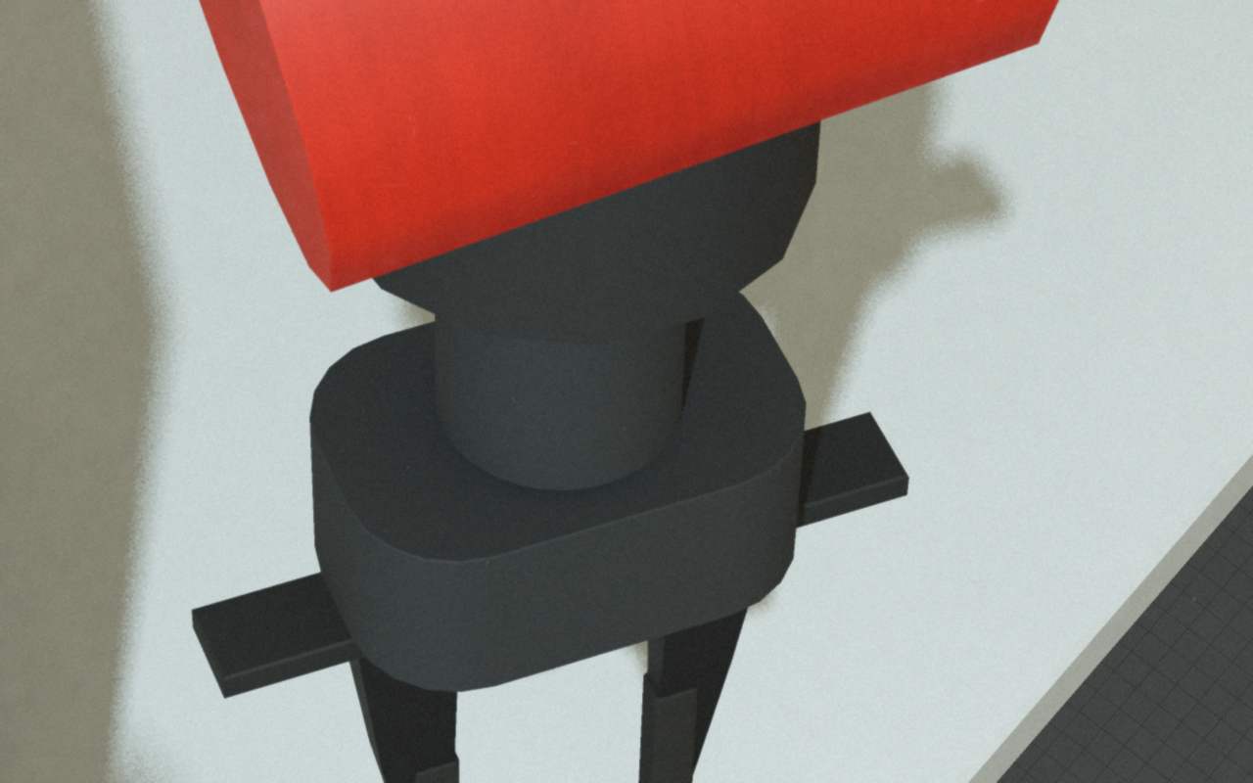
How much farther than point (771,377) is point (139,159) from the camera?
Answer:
29.6 cm.
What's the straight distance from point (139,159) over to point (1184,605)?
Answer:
96.1 cm.
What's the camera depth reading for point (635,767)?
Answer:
102.4 cm.
